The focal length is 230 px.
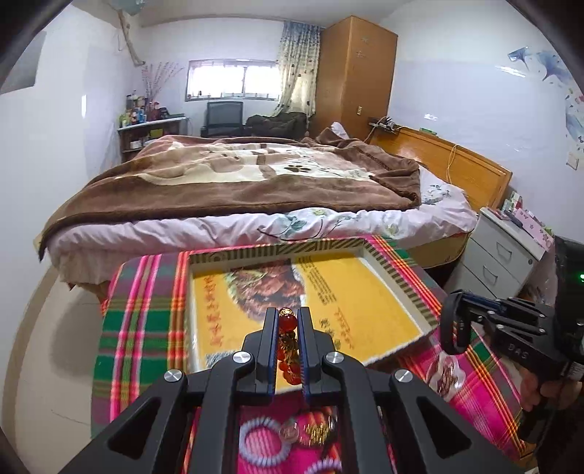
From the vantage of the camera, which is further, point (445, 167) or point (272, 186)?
point (445, 167)

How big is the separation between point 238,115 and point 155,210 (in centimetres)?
222.4

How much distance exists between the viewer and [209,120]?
2.109 metres

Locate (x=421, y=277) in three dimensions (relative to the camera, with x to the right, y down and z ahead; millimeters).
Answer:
(270, 46, 403)

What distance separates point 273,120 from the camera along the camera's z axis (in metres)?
2.166

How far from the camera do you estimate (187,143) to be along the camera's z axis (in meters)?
1.382

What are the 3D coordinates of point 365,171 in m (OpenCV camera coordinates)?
(0.488, -0.536, 1.308)

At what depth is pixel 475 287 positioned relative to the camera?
82.4 cm

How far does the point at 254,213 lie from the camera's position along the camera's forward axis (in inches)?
25.58

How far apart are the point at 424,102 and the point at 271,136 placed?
61.45 inches

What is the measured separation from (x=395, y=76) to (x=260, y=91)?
62.86 inches

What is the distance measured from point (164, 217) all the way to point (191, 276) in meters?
0.327

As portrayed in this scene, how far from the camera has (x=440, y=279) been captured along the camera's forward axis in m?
1.026

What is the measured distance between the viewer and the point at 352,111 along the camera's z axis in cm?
178.5

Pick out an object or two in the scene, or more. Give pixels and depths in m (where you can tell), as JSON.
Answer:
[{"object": "yellow-bottomed box", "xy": [387, 291], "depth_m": 0.357}, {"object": "red bead bracelet", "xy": [286, 322]}]

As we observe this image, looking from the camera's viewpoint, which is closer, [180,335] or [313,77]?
[180,335]

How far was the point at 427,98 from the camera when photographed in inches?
51.45

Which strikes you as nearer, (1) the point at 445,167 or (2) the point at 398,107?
(1) the point at 445,167
